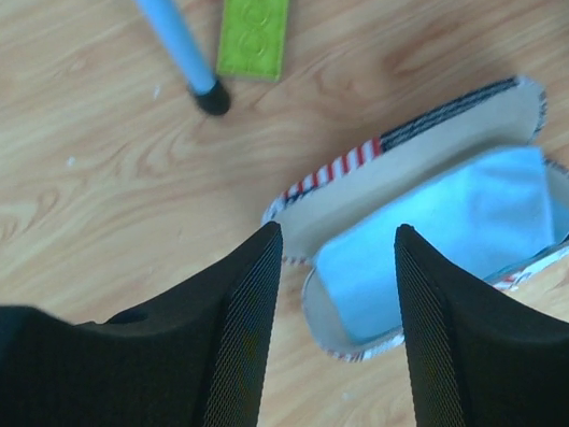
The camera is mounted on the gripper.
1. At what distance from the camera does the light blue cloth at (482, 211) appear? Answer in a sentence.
The light blue cloth at (482, 211) appears at a camera distance of 24.8 centimetres.
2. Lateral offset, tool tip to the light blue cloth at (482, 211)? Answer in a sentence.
Relative to the jaws, the side-to-side position of the light blue cloth at (482, 211) is 7.7 centimetres to the right.
